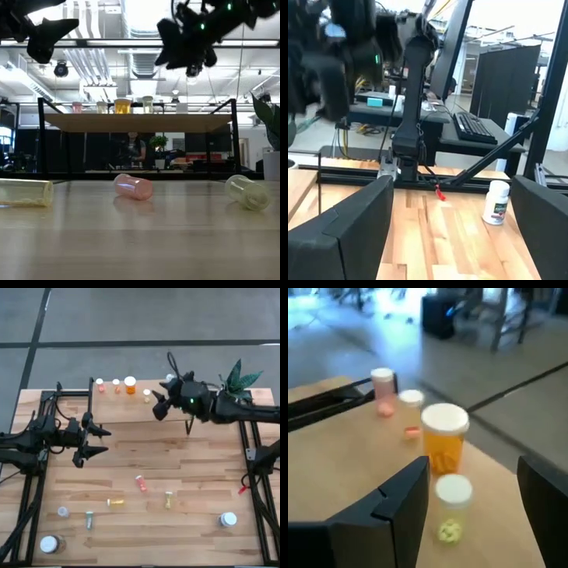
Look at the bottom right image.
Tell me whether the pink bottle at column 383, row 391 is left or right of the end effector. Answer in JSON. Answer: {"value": "left"}
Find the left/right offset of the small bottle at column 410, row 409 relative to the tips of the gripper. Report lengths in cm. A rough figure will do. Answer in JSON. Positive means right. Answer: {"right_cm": -6}
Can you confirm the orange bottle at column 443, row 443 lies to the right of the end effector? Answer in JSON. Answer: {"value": false}
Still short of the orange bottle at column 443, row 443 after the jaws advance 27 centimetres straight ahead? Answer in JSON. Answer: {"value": false}
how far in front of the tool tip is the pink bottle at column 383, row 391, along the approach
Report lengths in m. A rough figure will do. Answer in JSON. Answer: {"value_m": 0.21}
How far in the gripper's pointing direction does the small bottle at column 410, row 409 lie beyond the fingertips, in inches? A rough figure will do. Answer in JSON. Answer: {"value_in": 6}
